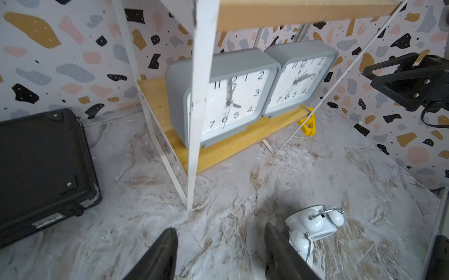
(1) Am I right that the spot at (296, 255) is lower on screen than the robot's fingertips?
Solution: Yes.
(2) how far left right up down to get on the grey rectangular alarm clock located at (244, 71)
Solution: 2.4 cm to the right / 7.8 cm up.
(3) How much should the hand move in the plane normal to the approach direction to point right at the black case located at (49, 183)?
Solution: 28.2 cm to the left / 7.9 cm down.
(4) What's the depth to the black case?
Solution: 25.7 cm.
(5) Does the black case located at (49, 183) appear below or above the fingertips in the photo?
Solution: Above.
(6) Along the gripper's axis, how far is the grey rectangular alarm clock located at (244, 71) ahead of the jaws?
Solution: 12.6 cm.
